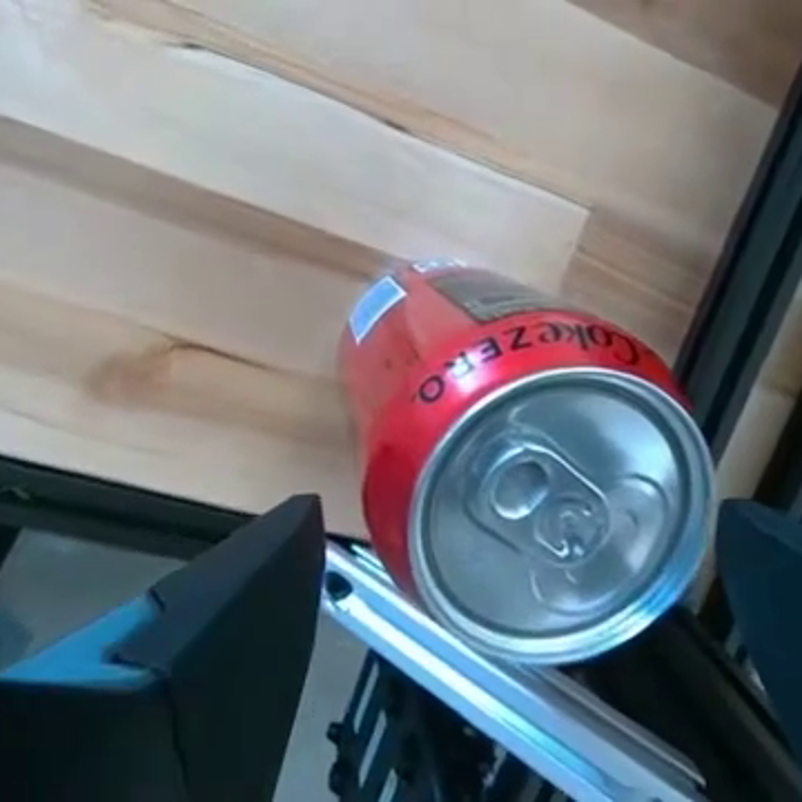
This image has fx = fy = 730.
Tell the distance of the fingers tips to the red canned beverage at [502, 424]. 1.8 cm
